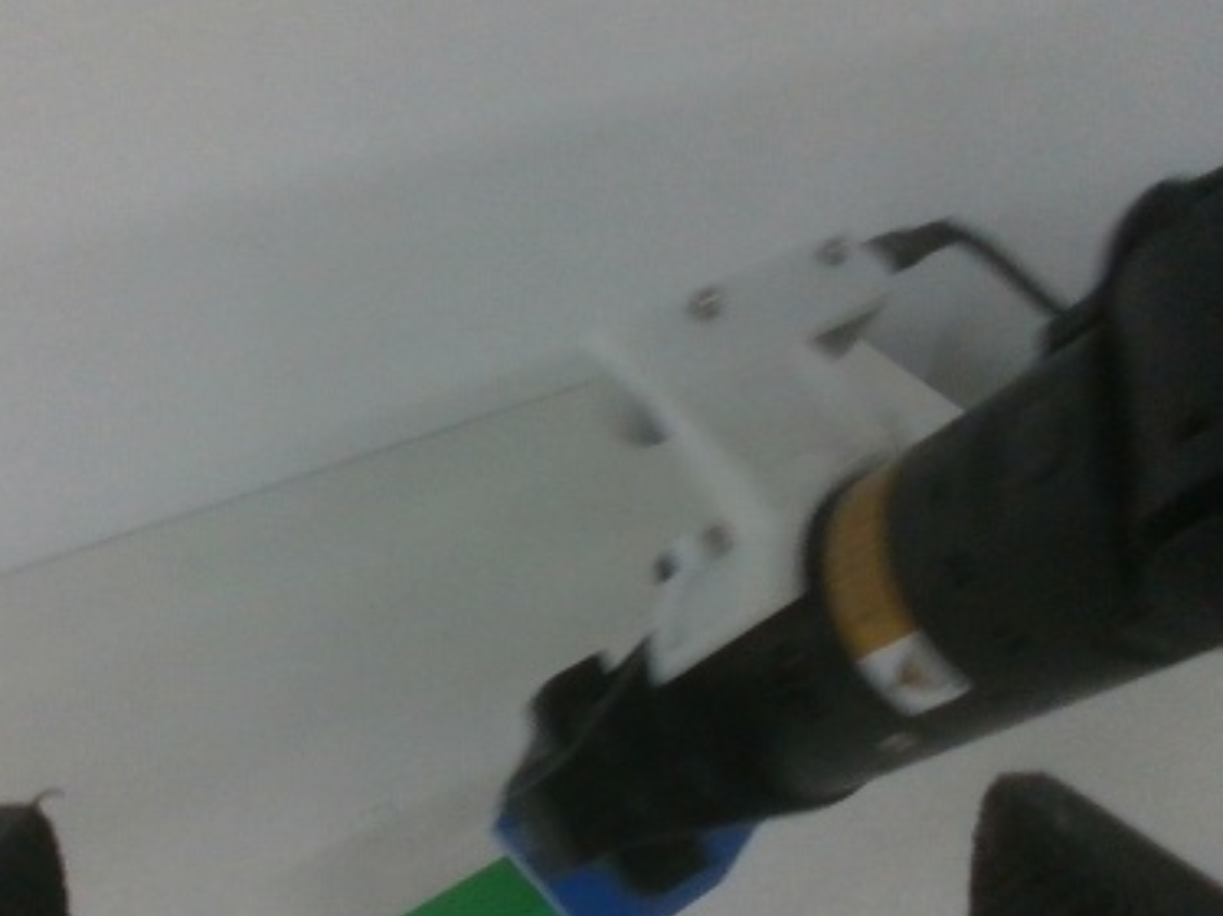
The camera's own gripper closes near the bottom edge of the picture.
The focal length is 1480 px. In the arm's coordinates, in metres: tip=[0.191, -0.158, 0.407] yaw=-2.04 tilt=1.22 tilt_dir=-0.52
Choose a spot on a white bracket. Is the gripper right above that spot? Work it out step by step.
White bracket: at (786, 417)
Going straight down, the gripper lands: below the image
Offset right in the image: about 0.068 m
Offset up in the image: about 0.164 m
Image right, in the arm's axes = (cos(yaw), sin(yaw)) = (cos(-2.04), sin(-2.04)) = (-0.452, -0.892)
Image up, in the arm's axes = (-sin(yaw), cos(yaw)) = (0.892, -0.452)
Move = offset right * image right + offset up * image up = 0.068 * (-0.452, -0.892) + 0.164 * (0.892, -0.452) = (0.116, -0.135) m
New position = tip + move = (0.191, -0.158) + (0.116, -0.135) = (0.307, -0.293) m
Length of the move = sqrt(0.116^2 + (-0.135)^2) = 0.178 m
Lined up (within 0.02 m)? 0.178 >= 0.02, so no
